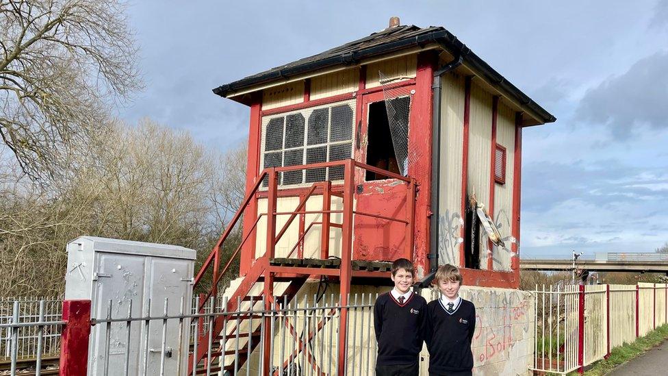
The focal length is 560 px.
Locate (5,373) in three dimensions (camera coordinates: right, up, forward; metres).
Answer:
(-6.11, -3.45, 10.37)

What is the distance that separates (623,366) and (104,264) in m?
10.5

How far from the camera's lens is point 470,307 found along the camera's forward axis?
15.6 feet

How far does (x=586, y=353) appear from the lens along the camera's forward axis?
35.4 feet

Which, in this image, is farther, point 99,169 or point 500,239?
point 99,169

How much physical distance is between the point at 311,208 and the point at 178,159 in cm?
2323

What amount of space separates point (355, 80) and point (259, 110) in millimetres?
2192

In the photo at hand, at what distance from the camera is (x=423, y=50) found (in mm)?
8086

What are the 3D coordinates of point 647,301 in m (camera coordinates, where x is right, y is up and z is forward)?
(9.81, -3.53, 17.42)

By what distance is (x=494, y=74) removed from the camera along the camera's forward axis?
30.8 feet

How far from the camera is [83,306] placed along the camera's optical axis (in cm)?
317

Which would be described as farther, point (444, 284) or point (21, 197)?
point (21, 197)

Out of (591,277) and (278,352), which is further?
(591,277)

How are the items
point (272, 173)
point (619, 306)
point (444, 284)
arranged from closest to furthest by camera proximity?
point (444, 284), point (272, 173), point (619, 306)

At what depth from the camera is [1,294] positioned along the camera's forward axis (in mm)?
14617

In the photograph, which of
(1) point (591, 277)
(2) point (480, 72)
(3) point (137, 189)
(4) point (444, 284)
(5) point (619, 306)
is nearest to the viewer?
(4) point (444, 284)

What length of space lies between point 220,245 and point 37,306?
25.3 ft

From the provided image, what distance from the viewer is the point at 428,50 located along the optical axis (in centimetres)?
822

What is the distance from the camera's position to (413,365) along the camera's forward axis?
15.3ft

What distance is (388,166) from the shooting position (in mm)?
10664

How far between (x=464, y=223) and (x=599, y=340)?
4840 mm

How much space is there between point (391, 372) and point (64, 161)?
14601 millimetres

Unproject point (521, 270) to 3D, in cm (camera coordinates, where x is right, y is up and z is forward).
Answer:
(808, -356, 2395)
